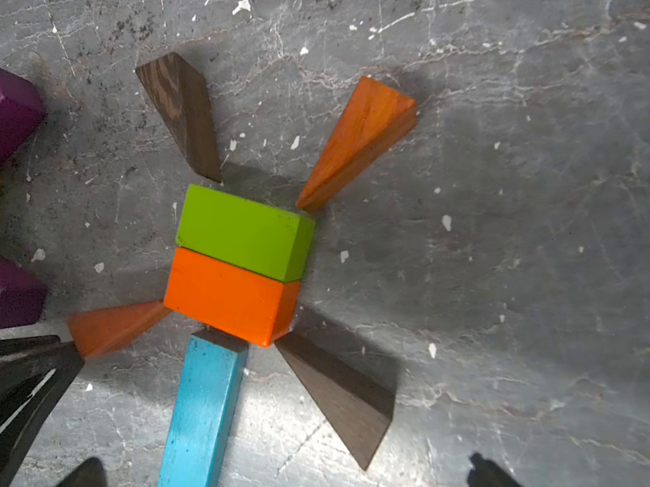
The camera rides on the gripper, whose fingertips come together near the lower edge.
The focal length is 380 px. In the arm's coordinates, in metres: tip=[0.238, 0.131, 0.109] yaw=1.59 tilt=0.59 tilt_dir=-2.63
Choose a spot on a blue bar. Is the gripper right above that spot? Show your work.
Blue bar: at (213, 353)
Where the gripper would land: (347, 394)
Error right in the picture ≈ -0.072 m
Error up in the picture ≈ 0.009 m
Picture right, in the arm's axes = (cos(yaw), sin(yaw)) = (cos(1.59), sin(1.59)) = (-0.019, 1.000)
Picture up, in the arm's axes = (-sin(yaw), cos(yaw)) = (-1.000, -0.019)
Move = error right × picture right + error up × picture up = -0.072 × (-0.019, 1.000) + 0.009 × (-1.000, -0.019) = (-0.008, -0.072) m
New position = tip + move = (0.238, 0.131) + (-0.008, -0.072) = (0.230, 0.059) m
Length of the move = √((-0.008)² + (-0.072)²) = 0.072 m
Lined up (within 0.02 m)? 0.072 ≥ 0.02, so no
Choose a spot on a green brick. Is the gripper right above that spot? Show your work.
Green brick: at (251, 235)
Where the gripper would land: (347, 394)
Error right in the picture ≈ -0.044 m
Error up in the picture ≈ 0.065 m
Picture right, in the arm's axes = (cos(yaw), sin(yaw)) = (cos(1.59), sin(1.59)) = (-0.019, 1.000)
Picture up, in the arm's axes = (-sin(yaw), cos(yaw)) = (-1.000, -0.019)
Move = error right × picture right + error up × picture up = -0.044 × (-0.019, 1.000) + 0.065 × (-1.000, -0.019) = (-0.064, -0.045) m
New position = tip + move = (0.238, 0.131) + (-0.064, -0.045) = (0.174, 0.086) m
Length of the move = √((-0.064)² + (-0.045)²) = 0.078 m
Lined up (within 0.02 m)? 0.078 ≥ 0.02, so no
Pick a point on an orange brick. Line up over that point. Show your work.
Orange brick: at (221, 294)
Where the gripper would land: (347, 394)
Error right in the picture ≈ -0.059 m
Error up in the picture ≈ 0.039 m
Picture right, in the arm's axes = (cos(yaw), sin(yaw)) = (cos(1.59), sin(1.59)) = (-0.019, 1.000)
Picture up, in the arm's axes = (-sin(yaw), cos(yaw)) = (-1.000, -0.019)
Move = error right × picture right + error up × picture up = -0.059 × (-0.019, 1.000) + 0.039 × (-1.000, -0.019) = (-0.038, -0.060) m
New position = tip + move = (0.238, 0.131) + (-0.038, -0.060) = (0.200, 0.071) m
Length of the move = √((-0.038)² + (-0.060)²) = 0.071 m
Lined up before moving (within 0.02 m)? 0.071 ≥ 0.02, so no
